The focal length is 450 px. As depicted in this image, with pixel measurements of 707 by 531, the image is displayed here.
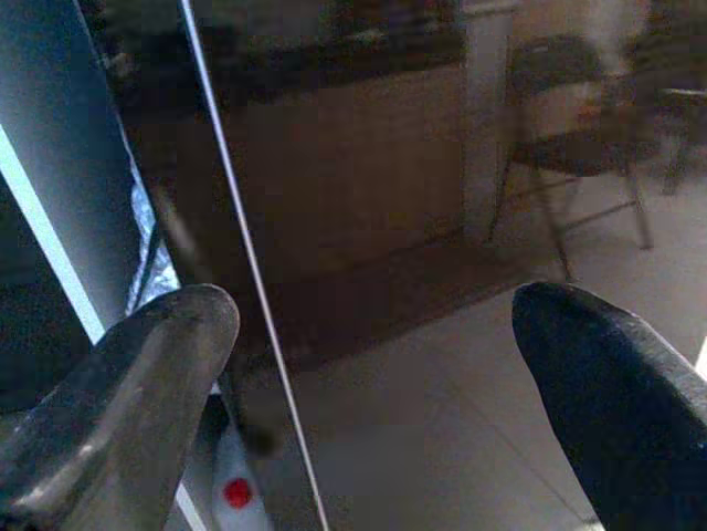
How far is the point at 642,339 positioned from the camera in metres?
0.07

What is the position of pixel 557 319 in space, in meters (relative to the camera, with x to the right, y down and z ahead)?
(0.038, 0.011, 0.082)

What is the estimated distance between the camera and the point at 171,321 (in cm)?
7.8

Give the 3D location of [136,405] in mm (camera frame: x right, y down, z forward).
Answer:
(-30, 20, 62)

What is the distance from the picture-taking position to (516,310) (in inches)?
4.05

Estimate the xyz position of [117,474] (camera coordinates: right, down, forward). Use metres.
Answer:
(-0.030, 0.027, 0.057)

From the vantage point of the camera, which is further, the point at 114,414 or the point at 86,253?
the point at 86,253

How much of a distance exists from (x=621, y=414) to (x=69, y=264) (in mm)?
437

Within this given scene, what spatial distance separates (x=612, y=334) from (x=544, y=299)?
0.02 m

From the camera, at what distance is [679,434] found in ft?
0.19

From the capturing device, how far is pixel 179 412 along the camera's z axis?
2.83 inches

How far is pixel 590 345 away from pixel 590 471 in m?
0.02

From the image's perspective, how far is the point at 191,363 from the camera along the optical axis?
0.255 feet

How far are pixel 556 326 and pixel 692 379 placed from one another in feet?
0.07

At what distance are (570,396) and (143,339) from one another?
0.07 meters

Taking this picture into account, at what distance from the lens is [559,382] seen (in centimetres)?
8.1

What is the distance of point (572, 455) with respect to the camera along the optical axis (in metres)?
0.08

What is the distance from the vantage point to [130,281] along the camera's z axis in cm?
48.5

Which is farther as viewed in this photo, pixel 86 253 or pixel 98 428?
pixel 86 253
